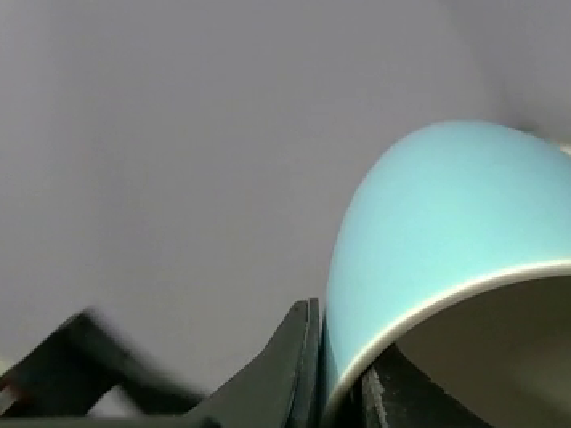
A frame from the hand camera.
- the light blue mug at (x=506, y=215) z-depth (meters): 0.111
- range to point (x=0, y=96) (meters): 0.680
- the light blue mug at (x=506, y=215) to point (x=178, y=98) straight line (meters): 0.670
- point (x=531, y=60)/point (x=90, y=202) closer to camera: point (x=90, y=202)
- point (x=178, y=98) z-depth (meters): 0.747
